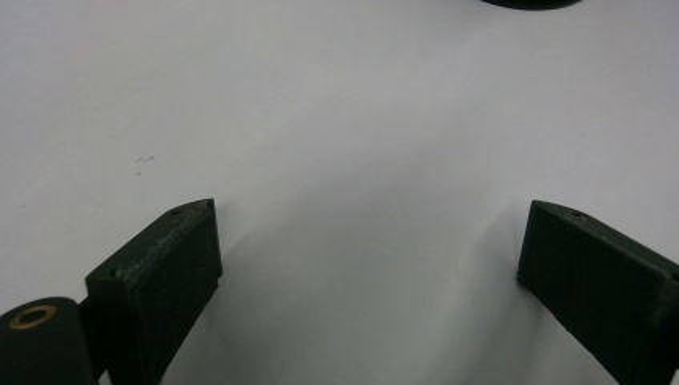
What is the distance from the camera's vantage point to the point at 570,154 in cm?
12.1

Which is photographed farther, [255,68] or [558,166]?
[255,68]

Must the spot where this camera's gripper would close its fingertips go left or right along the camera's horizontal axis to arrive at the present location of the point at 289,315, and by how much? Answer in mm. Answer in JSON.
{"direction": "left", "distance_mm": 24}

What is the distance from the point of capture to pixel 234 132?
0.125 m

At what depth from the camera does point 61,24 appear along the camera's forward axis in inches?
6.03

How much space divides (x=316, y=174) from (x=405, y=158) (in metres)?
0.031

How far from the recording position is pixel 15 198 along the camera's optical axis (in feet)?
0.371

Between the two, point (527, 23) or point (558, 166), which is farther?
point (527, 23)

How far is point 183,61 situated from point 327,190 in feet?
0.277

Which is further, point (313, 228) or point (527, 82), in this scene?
point (527, 82)

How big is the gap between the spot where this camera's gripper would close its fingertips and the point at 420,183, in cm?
2.0

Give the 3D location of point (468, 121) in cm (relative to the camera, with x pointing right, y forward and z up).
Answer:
(4.7, 12.7, 2.6)

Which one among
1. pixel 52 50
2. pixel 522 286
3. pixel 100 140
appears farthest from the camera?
pixel 52 50

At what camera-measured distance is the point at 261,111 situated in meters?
0.129

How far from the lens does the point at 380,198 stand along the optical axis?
0.113 m

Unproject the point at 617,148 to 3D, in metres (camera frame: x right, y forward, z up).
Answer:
(0.098, 0.122, 0.016)

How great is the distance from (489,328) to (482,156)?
0.056 meters

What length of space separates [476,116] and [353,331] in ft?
0.287

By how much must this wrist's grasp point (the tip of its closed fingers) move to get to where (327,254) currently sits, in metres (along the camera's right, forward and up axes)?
(-0.013, -0.009, -0.011)

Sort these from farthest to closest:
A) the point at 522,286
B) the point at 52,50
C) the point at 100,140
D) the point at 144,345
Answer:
1. the point at 52,50
2. the point at 100,140
3. the point at 522,286
4. the point at 144,345

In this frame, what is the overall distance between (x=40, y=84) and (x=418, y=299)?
0.163m

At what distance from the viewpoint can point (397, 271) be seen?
0.335 feet

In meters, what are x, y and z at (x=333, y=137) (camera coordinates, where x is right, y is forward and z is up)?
(-0.002, 0.124, 0.020)

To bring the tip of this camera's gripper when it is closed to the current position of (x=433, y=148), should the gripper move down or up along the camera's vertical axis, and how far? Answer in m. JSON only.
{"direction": "up", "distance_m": 0.023}

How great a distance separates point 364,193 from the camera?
114mm

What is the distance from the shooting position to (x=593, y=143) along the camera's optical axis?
123mm

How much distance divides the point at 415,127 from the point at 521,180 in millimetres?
40
